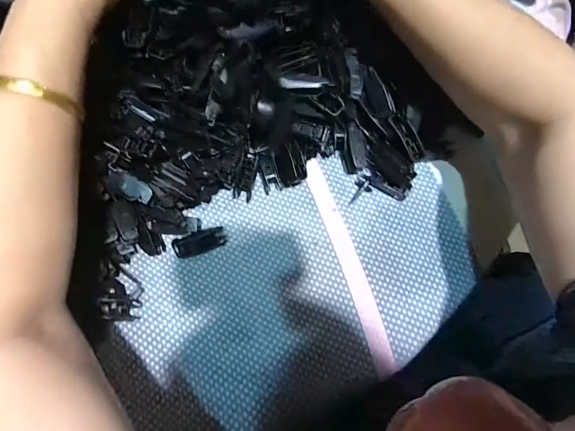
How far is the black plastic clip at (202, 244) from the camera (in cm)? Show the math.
Edges: (174, 251), (225, 232)
Physical span ≈ 5.2 cm
Span in pixels = sqrt((225 - 174)^2 + (251 - 232)^2) = 54 px
Focal length ≈ 330 px
Distance = focal length * physical span / span in pixels = 330 * 5.2 / 54 = 31.8 cm
